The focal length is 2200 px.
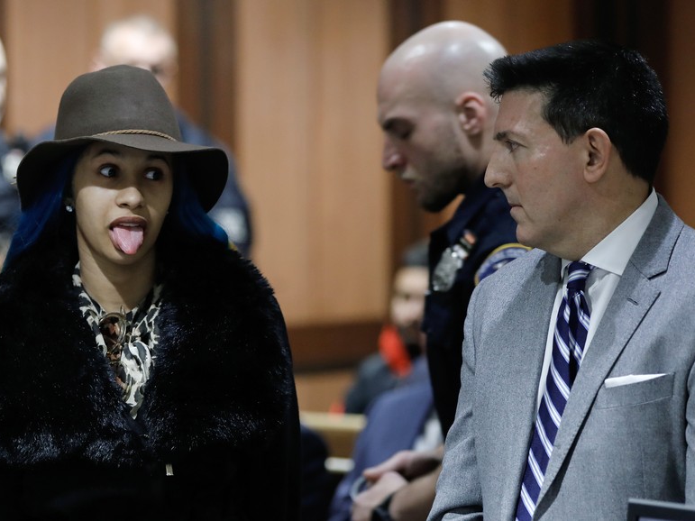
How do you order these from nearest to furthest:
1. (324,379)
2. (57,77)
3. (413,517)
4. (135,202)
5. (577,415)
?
(577,415)
(135,202)
(413,517)
(57,77)
(324,379)

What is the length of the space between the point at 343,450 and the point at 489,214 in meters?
3.27

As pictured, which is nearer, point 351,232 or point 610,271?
point 610,271

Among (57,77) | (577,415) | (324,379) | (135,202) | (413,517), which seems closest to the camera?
(577,415)

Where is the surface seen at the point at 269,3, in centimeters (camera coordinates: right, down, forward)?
(-42, -137, 1173)

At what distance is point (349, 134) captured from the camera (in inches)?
493

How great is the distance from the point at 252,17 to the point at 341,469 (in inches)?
186

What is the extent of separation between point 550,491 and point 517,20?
946 centimetres

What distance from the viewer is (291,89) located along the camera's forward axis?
39.4 feet

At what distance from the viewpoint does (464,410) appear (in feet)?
12.2

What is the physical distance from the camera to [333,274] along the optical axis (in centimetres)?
1262

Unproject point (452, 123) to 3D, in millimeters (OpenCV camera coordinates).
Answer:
(237, -309, 4977)

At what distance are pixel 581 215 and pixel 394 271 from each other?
9599mm

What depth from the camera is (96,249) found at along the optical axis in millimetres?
3934

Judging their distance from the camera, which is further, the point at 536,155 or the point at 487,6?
the point at 487,6

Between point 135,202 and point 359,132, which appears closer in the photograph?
point 135,202

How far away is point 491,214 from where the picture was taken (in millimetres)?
4731

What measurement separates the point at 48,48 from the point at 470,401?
681cm

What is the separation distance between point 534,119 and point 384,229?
9504 mm

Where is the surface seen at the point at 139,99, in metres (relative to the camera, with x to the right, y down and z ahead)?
(-0.38, -0.29, 3.99)

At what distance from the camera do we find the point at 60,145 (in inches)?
152

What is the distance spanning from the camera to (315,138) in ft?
40.3

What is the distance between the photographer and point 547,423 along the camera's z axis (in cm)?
336
